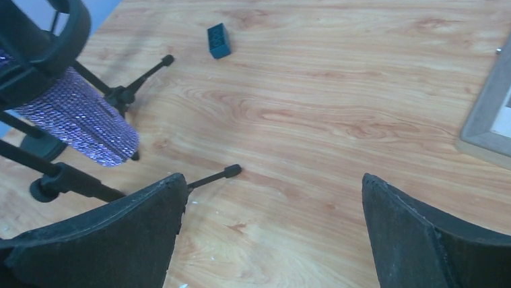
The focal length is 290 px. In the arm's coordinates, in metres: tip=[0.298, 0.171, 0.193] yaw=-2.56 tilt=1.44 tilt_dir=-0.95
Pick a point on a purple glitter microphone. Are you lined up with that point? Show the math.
Purple glitter microphone: at (70, 110)
Going straight down, the gripper lands at: (328, 253)
Offset right in the picture ≈ -0.104 m
Offset up in the picture ≈ 0.036 m
Picture right, in the arm's axes = (cos(yaw), sin(yaw)) = (cos(-2.56), sin(-2.56)) = (-0.836, -0.549)
Picture up, in the arm's axes = (-sin(yaw), cos(yaw)) = (0.549, -0.836)
Move = offset right × picture right + offset up × picture up = -0.104 × (-0.836, -0.549) + 0.036 × (0.549, -0.836) = (0.107, 0.027) m
Goal = tip + move = (0.298, 0.171) + (0.107, 0.027) = (0.405, 0.198) m
Distance to move = √(0.107² + 0.027²) = 0.110 m
Lined up (within 0.02 m)? 0.110 ≥ 0.02, so no
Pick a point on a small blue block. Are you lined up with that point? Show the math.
Small blue block: at (219, 41)
Going straight down, the gripper lands at: (328, 253)
Offset right in the picture ≈ -0.154 m
Offset up in the picture ≈ 0.348 m
Picture right, in the arm's axes = (cos(yaw), sin(yaw)) = (cos(-2.56), sin(-2.56)) = (-0.836, -0.549)
Picture up, in the arm's axes = (-sin(yaw), cos(yaw)) = (0.549, -0.836)
Move = offset right × picture right + offset up × picture up = -0.154 × (-0.836, -0.549) + 0.348 × (0.549, -0.836) = (0.320, -0.206) m
Goal = tip + move = (0.298, 0.171) + (0.320, -0.206) = (0.618, -0.035) m
Distance to move = √(0.320² + (-0.206)²) = 0.381 m
Lined up (within 0.02 m)? 0.381 ≥ 0.02, so no
